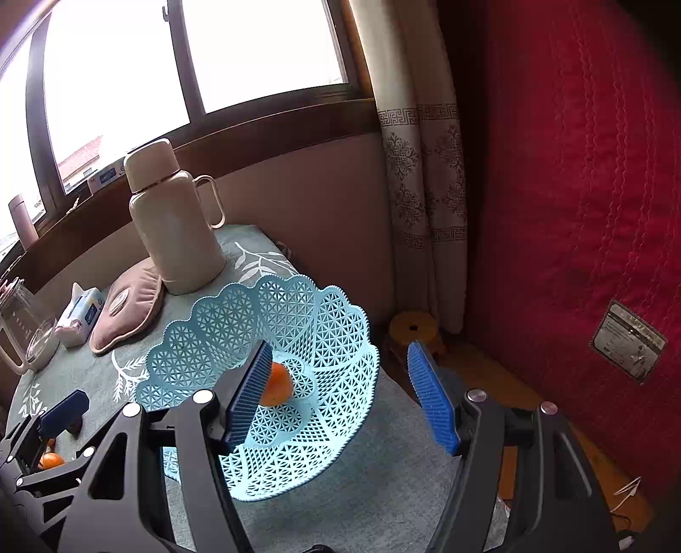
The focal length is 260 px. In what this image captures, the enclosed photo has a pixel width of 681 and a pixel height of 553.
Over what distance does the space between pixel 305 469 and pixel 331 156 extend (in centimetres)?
73.9

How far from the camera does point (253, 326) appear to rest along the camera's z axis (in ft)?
0.873

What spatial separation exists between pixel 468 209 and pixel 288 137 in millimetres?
624

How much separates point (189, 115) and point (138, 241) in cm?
36.8

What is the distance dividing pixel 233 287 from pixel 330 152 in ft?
1.879

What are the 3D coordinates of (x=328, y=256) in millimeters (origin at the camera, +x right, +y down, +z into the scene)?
(-28, -75, 839)

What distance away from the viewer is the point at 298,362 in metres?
0.240

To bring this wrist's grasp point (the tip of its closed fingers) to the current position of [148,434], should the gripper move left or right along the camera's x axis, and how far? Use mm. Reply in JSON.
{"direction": "left", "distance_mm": 61}

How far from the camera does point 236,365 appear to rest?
0.811 ft

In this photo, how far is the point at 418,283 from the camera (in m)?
0.936

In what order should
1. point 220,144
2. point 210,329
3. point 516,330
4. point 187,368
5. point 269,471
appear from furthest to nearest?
1. point 516,330
2. point 220,144
3. point 210,329
4. point 187,368
5. point 269,471

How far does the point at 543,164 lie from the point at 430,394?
2.505 feet

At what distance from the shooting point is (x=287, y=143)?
615 mm

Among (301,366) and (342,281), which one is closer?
(301,366)

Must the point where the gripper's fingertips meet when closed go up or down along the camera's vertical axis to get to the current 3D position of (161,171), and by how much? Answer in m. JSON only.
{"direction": "up", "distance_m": 0.194}

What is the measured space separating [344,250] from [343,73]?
2.057 ft

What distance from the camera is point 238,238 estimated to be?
1.614 feet

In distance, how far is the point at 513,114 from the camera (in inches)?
20.02

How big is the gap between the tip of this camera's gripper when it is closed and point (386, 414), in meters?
0.094

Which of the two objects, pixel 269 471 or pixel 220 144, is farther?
pixel 220 144

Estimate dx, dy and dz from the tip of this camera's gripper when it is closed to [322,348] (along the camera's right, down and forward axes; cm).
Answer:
(-1.4, 2.7, 10.5)

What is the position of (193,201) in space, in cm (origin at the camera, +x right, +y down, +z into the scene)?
(-22.1, -11.9, 34.4)

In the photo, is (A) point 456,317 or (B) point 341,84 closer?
(B) point 341,84

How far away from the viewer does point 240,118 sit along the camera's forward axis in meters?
0.605

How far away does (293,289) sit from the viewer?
0.258 meters

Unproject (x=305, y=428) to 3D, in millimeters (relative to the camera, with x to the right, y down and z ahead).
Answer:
(-25, 120, 186)

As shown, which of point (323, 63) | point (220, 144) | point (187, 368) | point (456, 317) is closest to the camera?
point (187, 368)
